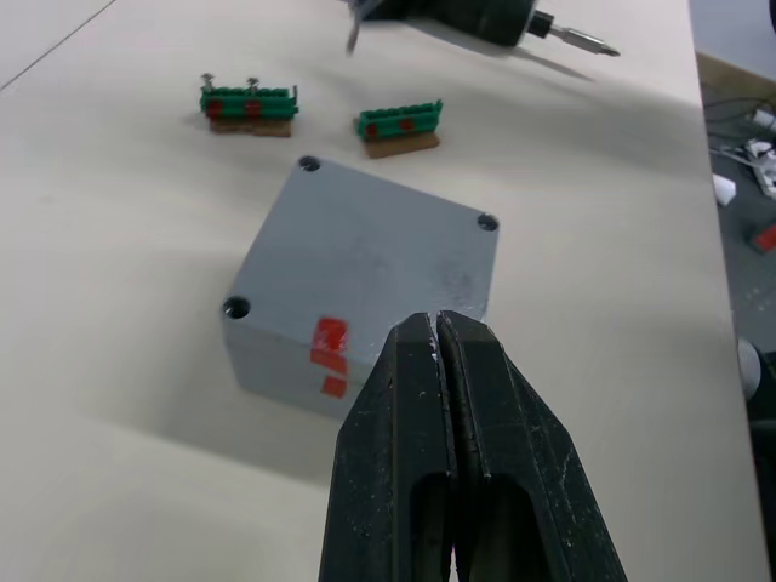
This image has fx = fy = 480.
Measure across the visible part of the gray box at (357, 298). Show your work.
Physical span ≈ 8.5 cm
Edge pixels: (320, 411), (395, 184)
Apparent span = √((395 − 320)² + (411 − 184)²) = 239 px
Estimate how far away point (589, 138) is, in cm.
30.2
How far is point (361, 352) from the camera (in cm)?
13.6
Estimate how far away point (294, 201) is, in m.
0.161
